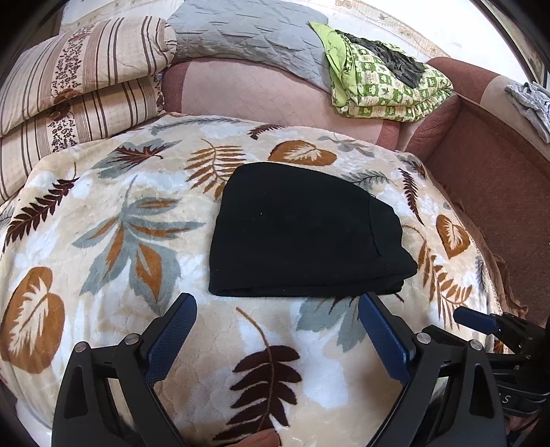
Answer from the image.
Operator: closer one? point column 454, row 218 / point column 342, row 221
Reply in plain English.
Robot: Of point column 454, row 218 and point column 342, row 221, the camera is closer to point column 342, row 221.
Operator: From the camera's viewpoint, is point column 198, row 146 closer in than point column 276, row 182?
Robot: no
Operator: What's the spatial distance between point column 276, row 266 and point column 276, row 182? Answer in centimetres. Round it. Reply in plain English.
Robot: In the real scene, point column 276, row 266 and point column 276, row 182 are separated by 9 cm, point to point.
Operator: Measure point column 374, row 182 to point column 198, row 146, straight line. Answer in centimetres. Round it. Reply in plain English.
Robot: Point column 374, row 182 and point column 198, row 146 are 33 cm apart.
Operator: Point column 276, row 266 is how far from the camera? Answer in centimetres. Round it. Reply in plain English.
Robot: The picture puts point column 276, row 266 at a depth of 17 cm.
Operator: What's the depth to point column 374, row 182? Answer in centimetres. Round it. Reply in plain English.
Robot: Seen from the camera, point column 374, row 182 lies at a depth of 36 cm.
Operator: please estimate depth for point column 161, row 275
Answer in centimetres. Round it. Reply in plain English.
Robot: The distance from the camera to point column 161, row 275 is 17 cm.
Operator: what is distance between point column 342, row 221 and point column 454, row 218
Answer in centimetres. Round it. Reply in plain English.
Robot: The real-world distance between point column 342, row 221 and point column 454, row 218 is approximately 43 cm.
